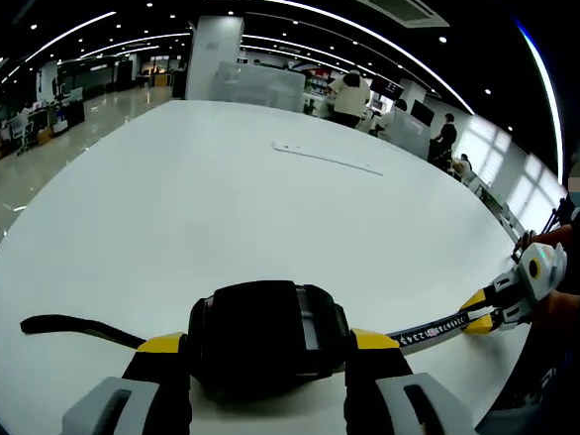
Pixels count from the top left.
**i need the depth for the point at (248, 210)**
about 9.8 inches

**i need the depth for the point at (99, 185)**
about 8.6 inches

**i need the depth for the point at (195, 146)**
about 14.2 inches

